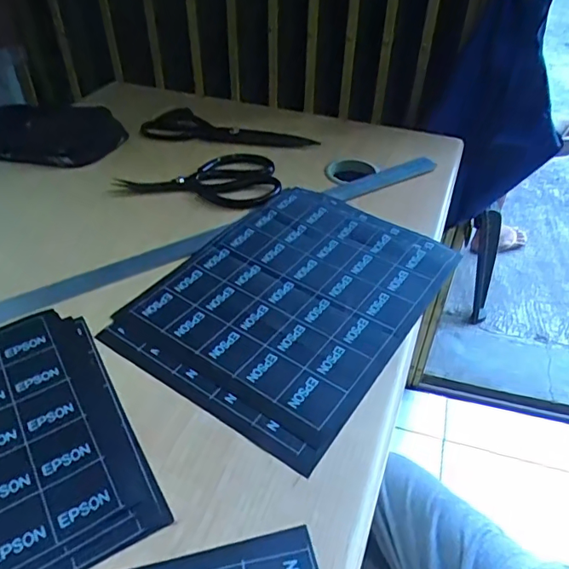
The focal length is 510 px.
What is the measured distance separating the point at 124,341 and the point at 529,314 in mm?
1403

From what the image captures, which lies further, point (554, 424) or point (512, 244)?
point (512, 244)

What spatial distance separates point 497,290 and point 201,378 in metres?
1.392

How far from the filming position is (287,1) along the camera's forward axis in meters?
0.842

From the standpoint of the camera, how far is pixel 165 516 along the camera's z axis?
1.040ft

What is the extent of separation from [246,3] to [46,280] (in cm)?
56.9

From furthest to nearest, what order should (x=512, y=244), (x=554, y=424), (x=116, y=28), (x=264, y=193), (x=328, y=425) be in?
1. (x=512, y=244)
2. (x=554, y=424)
3. (x=116, y=28)
4. (x=264, y=193)
5. (x=328, y=425)

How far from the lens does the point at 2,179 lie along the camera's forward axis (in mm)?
642

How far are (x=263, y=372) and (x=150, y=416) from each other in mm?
91

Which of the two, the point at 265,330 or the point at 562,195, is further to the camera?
the point at 562,195

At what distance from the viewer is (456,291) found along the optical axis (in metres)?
1.586

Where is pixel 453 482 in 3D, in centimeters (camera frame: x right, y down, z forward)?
(40.1, 47.0, 120.2)

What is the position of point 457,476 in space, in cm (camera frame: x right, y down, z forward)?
(40.9, 45.4, 119.7)

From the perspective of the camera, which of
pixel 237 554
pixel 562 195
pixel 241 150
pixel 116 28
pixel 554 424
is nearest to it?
pixel 237 554

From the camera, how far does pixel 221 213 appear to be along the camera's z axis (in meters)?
0.566

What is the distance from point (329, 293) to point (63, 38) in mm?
843

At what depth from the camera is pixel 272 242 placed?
518mm

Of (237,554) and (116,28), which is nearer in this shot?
(237,554)

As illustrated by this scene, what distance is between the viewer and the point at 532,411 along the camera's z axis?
1.242m

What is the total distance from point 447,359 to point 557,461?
34.7cm

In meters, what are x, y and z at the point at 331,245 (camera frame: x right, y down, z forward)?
(0.048, -0.040, 0.519)

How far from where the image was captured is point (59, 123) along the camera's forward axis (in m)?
0.669

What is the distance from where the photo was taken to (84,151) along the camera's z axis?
2.143ft
